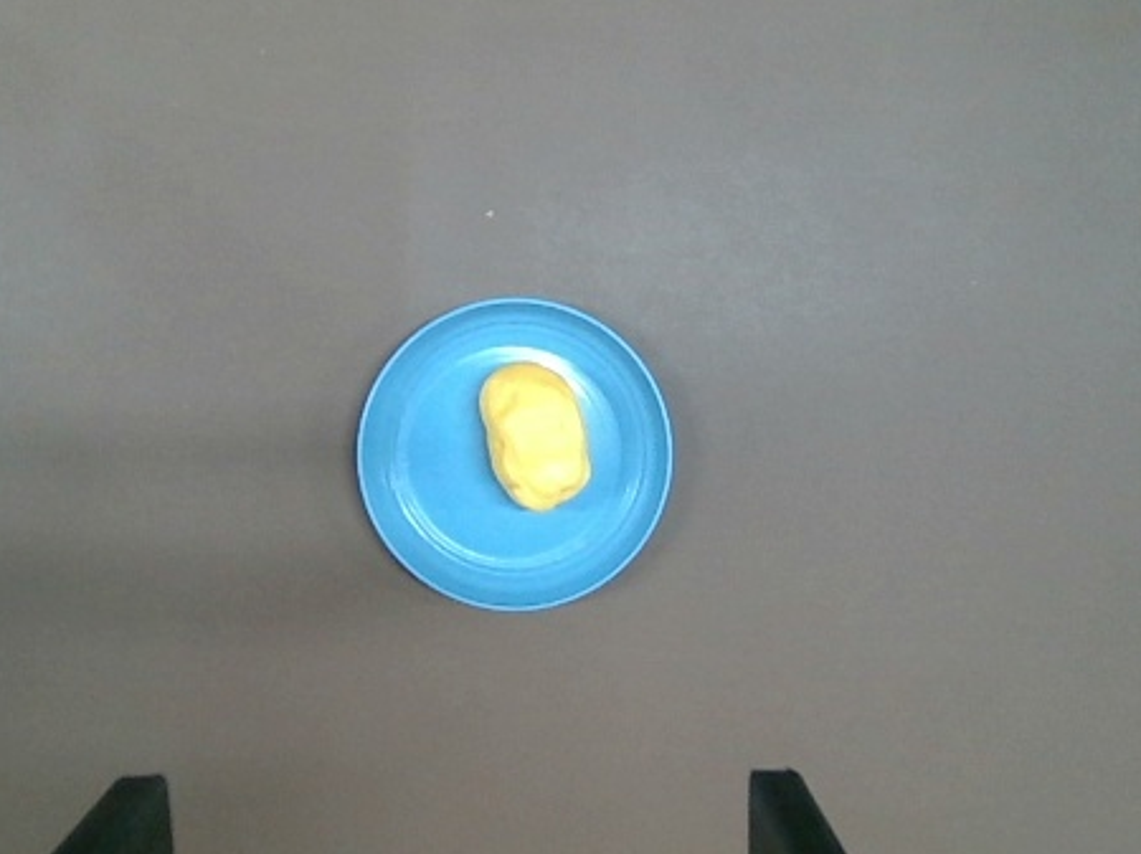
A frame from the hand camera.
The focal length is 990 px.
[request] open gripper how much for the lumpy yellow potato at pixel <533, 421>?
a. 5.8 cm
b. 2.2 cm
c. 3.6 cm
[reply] a. 5.8 cm
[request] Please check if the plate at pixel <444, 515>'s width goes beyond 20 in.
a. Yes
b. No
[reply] b. No
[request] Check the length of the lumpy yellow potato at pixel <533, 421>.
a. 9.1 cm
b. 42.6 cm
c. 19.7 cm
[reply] a. 9.1 cm
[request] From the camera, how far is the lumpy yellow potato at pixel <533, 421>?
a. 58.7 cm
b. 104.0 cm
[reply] a. 58.7 cm
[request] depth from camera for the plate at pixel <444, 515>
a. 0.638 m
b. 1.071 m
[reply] a. 0.638 m
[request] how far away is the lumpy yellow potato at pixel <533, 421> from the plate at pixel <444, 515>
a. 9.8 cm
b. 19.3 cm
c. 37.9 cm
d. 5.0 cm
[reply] a. 9.8 cm
